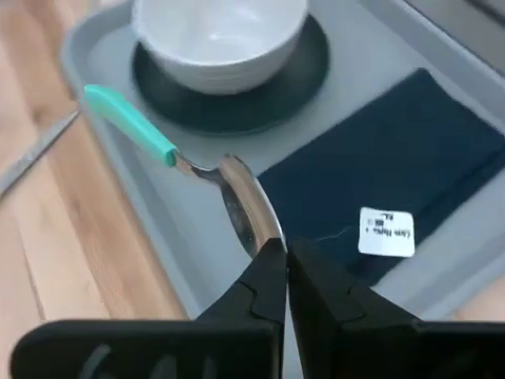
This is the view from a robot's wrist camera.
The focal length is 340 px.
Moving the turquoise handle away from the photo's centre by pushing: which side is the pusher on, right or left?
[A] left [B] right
[B] right
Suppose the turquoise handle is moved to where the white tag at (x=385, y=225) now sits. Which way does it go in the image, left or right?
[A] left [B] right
[B] right
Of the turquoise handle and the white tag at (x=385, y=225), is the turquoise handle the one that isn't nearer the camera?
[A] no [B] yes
[A] no
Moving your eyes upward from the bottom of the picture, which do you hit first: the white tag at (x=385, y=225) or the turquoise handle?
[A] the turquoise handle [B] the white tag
[B] the white tag
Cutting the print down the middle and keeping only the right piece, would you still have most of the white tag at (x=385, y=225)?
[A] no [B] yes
[B] yes
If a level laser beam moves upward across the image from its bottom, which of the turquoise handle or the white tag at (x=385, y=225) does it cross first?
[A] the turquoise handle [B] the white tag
[B] the white tag
